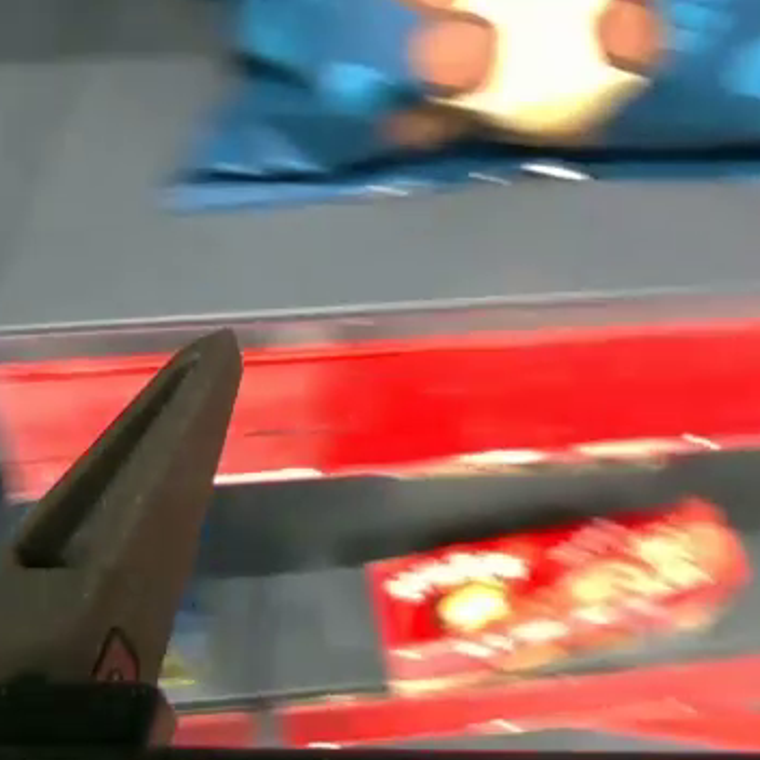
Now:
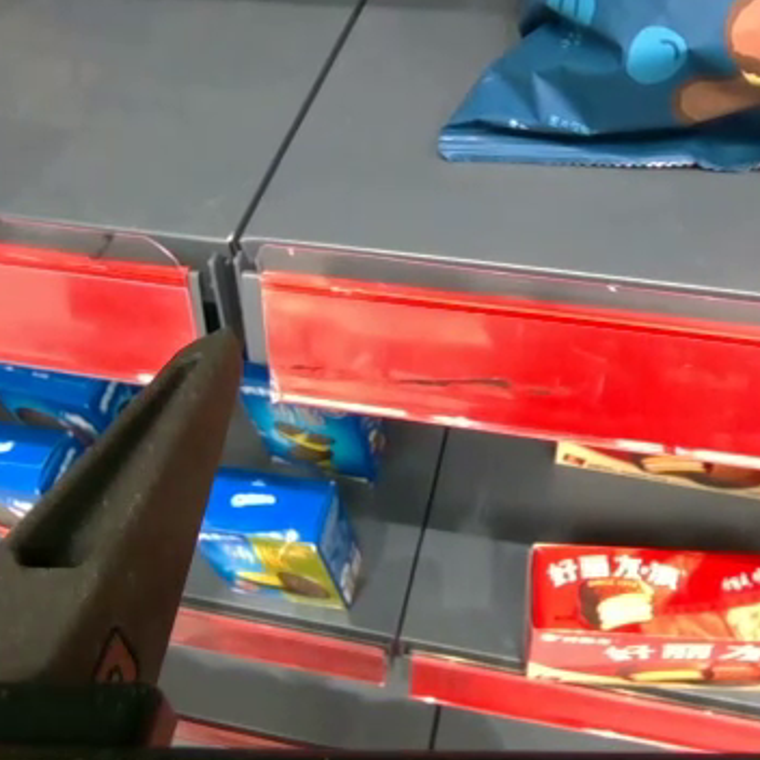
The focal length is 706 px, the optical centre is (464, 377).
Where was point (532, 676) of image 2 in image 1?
[409, 694]
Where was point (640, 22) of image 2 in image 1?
[334, 62]
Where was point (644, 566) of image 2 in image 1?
[480, 561]
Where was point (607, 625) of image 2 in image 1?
[468, 627]
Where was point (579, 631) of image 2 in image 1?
[440, 640]
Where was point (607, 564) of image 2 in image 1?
[443, 567]
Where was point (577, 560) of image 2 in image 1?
[412, 570]
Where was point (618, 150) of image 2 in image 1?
[349, 181]
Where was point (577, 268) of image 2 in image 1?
[328, 301]
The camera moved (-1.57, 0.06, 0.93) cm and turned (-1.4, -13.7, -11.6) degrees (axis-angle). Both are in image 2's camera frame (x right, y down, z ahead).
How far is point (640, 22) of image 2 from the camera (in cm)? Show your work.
Match in image 1: (334, 62)
Lens distortion: small
With the camera's turn undone = (334, 62) rotated by (1.4, 13.7, 11.6) degrees = (571, 40)
Parallax in x = 571 - 640 = -69 px
Pixels from centre = 571 - 464 = 107 px
Depth = (focal length × move right - pixels from centre × move ahead) / parallax = (706 × (-1.57) - 107 × 0.93) / (-69) = (-1108.42 - 99.51) / (-69) = -1207.93 / (-69) = 17.5 cm
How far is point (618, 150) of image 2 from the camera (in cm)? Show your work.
Match in image 1: (349, 181)
Lens distortion: small
With the camera's turn undone = (349, 181) rotated by (1.4, 13.7, 11.6) degrees = (561, 161)
Parallax in x = 561 - 618 = -57 px
Pixels from centre = 561 - 464 = 97 px
Depth = (focal length × move right - pixels from centre × move ahead) / parallax = (706 × (-1.57) - 97 × 0.93) / (-57) = (-1108.42 - 90.21) / (-57) = -1198.63 / (-57) = 21.0 cm
